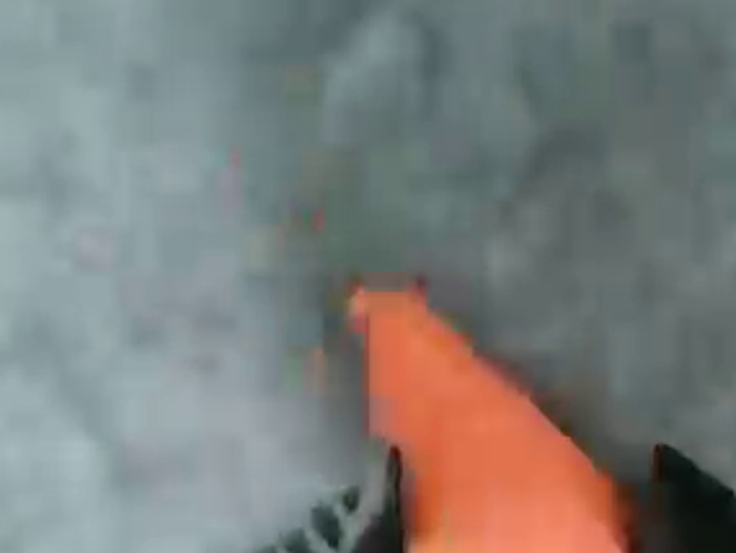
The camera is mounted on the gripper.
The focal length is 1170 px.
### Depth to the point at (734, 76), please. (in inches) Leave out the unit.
4.5

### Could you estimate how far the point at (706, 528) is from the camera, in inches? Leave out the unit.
4.3

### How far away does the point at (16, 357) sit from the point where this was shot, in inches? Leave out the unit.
5.3

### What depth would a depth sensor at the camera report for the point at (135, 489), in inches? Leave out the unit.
5.4

